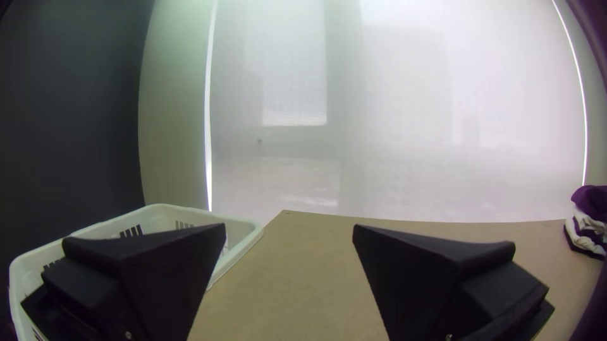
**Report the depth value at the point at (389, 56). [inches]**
It's 21.4 inches away.

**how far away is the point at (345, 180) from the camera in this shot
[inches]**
It's 26.0 inches away.

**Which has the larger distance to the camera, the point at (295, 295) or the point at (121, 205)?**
The more distant is the point at (121, 205).

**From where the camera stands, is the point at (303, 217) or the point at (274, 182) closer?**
The point at (303, 217) is in front.

